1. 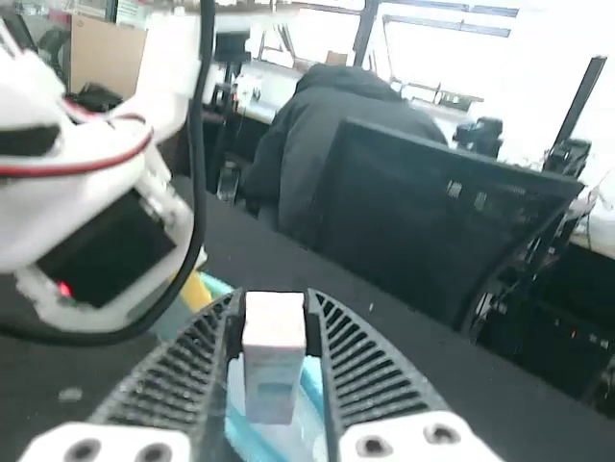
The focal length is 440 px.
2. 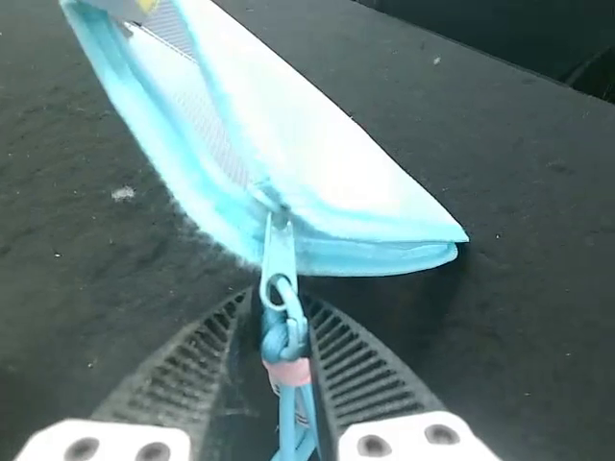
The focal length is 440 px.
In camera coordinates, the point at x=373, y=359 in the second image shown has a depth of 97 millimeters.
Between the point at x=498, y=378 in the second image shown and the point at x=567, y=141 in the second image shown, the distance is 210 millimeters.
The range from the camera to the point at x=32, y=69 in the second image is 362 millimeters.
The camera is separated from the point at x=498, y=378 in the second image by 203 millimeters.
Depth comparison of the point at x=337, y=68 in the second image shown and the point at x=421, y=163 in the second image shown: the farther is the point at x=337, y=68 in the second image shown.
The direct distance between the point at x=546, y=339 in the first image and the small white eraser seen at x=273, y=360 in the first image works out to 1565 millimeters.
